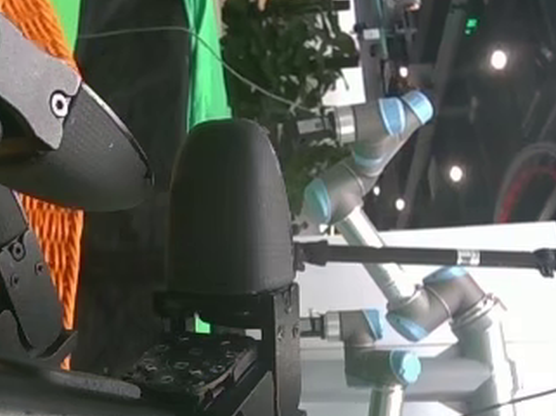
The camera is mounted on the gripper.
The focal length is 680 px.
> Which one is closer to the lens, the spot at pixel (x=257, y=404) or the spot at pixel (x=470, y=210), in this image?
Options: the spot at pixel (x=257, y=404) | the spot at pixel (x=470, y=210)
the spot at pixel (x=257, y=404)
> Along the viewing direction, how far away is the spot at pixel (x=96, y=221)?
Options: 12.8 ft | 1.6 ft | 6.4 ft | 3.2 ft
3.2 ft
> From the camera's viewpoint, is the spot at pixel (x=411, y=70) closer in than the spot at pixel (x=345, y=330)?
Options: No | Yes
No
